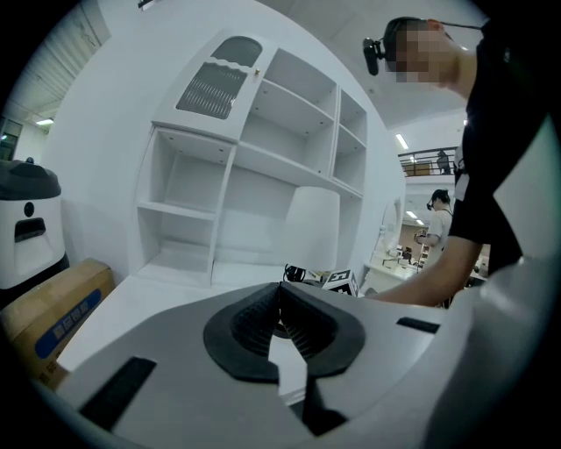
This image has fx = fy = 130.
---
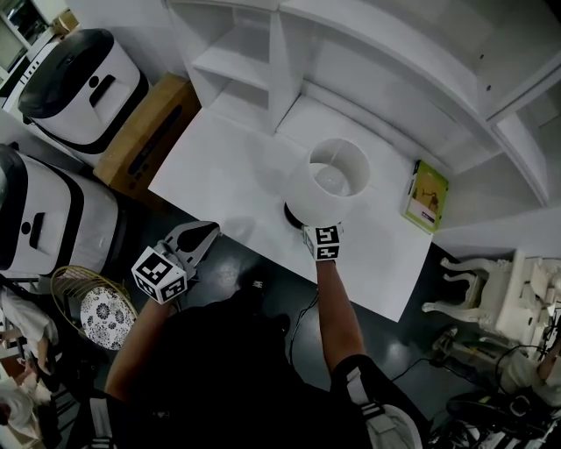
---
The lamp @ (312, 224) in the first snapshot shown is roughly 13 cm across.
